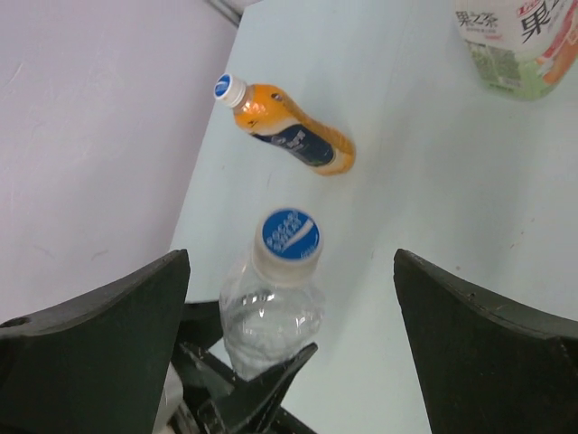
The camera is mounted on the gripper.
Input: If an ultrasonic sensor beside the lens pinged both, which echo would return last: the orange bottle at (265, 113) or the blue-topped white cap at (287, 237)?
Output: the orange bottle
Input: If the photo is revealed on screen with an upward wipe, which of the orange bottle at (265, 113) or the blue-topped white cap at (287, 237) shows up first?
Output: the blue-topped white cap
